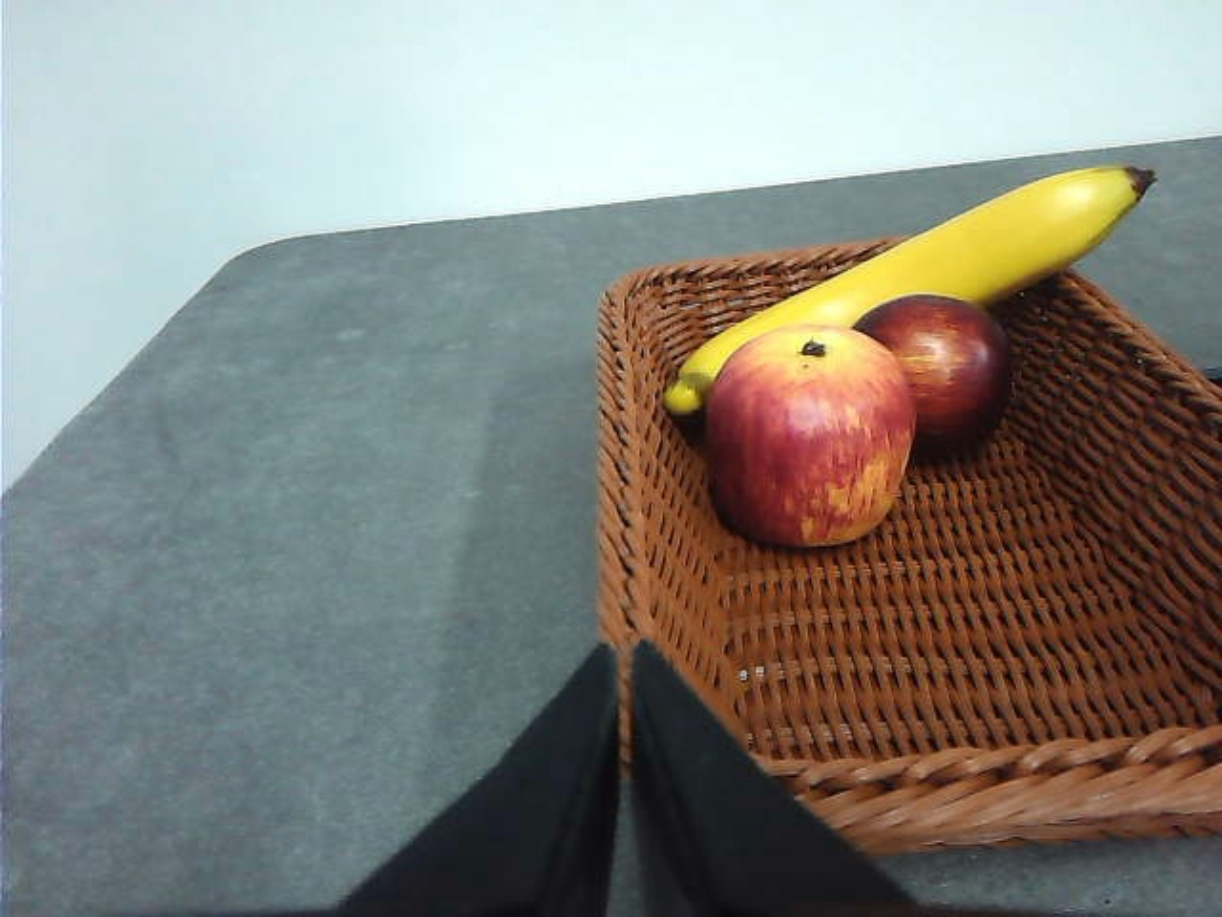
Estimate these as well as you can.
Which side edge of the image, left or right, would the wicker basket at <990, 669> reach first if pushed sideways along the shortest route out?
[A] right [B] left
A
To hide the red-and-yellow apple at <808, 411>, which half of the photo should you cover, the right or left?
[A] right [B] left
A
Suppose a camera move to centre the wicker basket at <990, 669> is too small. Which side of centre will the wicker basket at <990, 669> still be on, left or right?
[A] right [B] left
A
